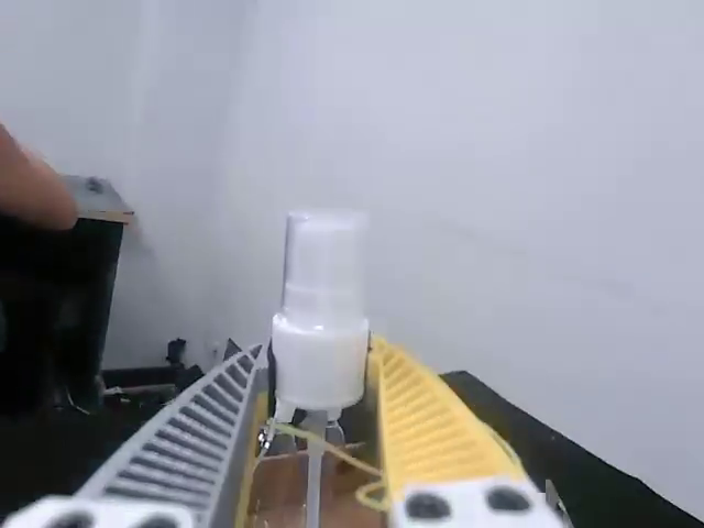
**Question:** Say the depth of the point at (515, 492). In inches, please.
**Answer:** 3.0

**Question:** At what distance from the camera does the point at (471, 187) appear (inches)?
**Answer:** 31.0

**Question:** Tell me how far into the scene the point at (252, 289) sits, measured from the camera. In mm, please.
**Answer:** 1264

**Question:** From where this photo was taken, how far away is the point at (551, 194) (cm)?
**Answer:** 69.0

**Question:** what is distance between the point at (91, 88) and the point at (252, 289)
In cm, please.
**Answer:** 79.9

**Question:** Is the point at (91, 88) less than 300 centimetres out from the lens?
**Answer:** Yes.

